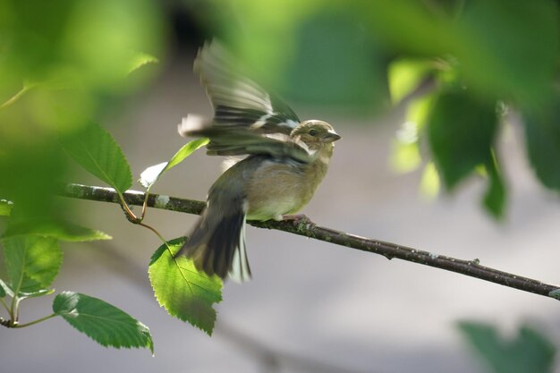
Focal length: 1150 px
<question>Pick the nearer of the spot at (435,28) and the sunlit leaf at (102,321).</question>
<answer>the spot at (435,28)</answer>
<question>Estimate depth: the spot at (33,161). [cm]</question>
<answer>40.2 cm</answer>
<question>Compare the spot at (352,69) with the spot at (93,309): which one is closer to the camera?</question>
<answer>the spot at (352,69)</answer>
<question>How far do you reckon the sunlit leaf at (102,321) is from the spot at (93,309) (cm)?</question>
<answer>1.0 cm</answer>
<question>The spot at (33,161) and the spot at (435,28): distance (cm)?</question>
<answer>14.7 cm</answer>
